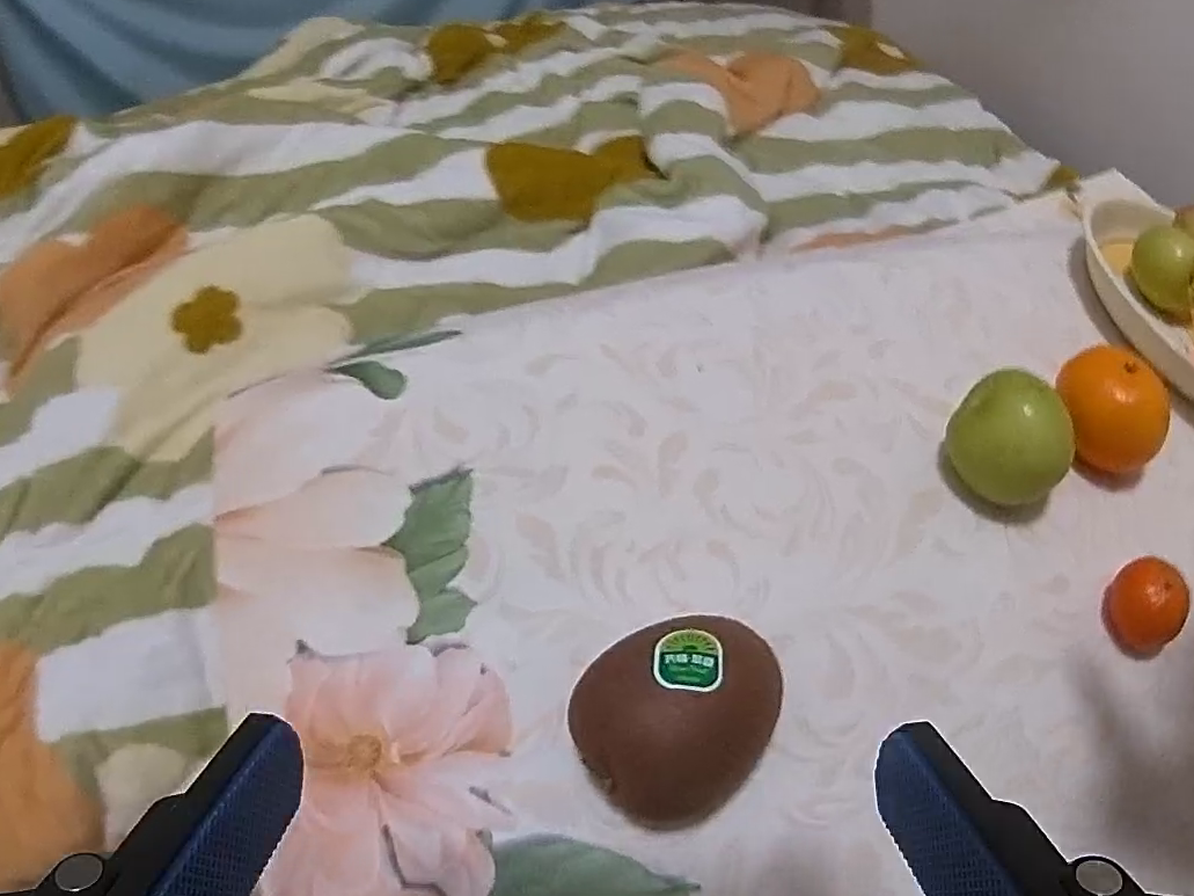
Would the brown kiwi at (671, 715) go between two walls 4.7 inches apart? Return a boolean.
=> true
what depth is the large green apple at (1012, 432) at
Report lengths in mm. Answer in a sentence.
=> Along the camera's viewing axis, the large green apple at (1012, 432) is 227 millimeters out.
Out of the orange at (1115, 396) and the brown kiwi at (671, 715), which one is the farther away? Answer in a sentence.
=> Comparing the brown kiwi at (671, 715) and the orange at (1115, 396), the more distant object is the orange.
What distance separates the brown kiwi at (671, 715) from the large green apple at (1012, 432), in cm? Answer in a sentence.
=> From the brown kiwi at (671, 715) to the large green apple at (1012, 432) it is 16.4 centimeters.
